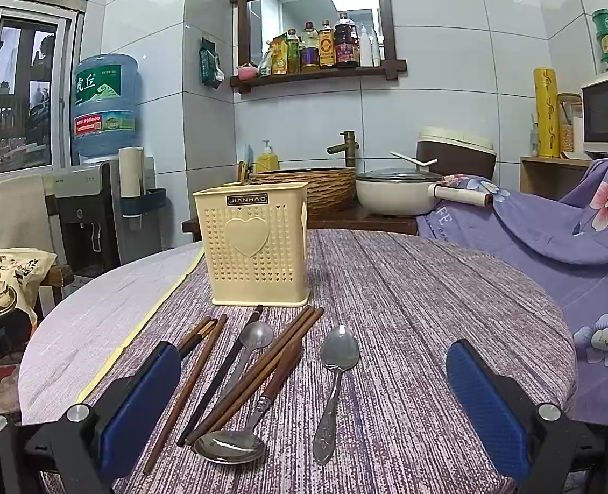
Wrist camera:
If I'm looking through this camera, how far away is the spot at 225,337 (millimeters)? Somewhere near 357 mm.
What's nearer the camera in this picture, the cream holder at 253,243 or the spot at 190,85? It looks like the cream holder at 253,243 is nearer.
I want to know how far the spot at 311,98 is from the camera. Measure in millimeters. It's about 1339 mm away.
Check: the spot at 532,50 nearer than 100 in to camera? Yes.
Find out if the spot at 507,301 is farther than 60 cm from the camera No.
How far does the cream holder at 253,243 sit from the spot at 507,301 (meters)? approx 0.344 m
